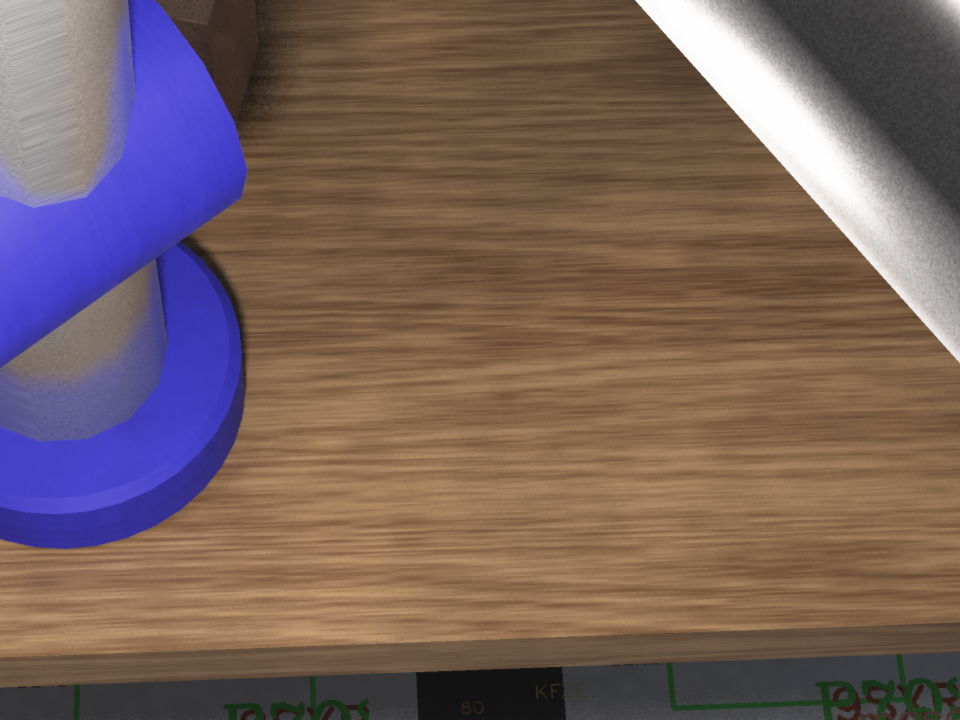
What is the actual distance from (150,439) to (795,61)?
0.596m

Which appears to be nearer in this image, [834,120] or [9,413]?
[834,120]

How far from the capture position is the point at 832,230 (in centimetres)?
100.1

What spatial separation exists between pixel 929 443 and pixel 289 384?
23.7cm

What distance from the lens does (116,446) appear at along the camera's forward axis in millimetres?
904

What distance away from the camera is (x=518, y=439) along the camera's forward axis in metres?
0.950

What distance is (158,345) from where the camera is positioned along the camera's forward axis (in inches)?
35.64

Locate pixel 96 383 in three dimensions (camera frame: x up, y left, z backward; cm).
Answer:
(-0.8, 13.0, -87.9)

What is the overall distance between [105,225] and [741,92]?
1.532 ft

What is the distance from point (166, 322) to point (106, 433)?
49mm

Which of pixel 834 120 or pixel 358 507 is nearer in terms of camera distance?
pixel 834 120

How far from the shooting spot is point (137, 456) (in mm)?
902

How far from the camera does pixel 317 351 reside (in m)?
0.967

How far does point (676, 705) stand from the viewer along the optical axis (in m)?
1.570

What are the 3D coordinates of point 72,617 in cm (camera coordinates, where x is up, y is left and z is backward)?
(-9.0, 14.3, -90.9)

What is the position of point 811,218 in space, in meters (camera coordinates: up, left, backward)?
(0.055, -0.128, -1.004)

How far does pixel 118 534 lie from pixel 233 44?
0.196 metres

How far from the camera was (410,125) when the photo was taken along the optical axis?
1.020 m

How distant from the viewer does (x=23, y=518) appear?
899 millimetres

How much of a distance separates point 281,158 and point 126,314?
168 millimetres

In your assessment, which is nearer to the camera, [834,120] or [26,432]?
[834,120]
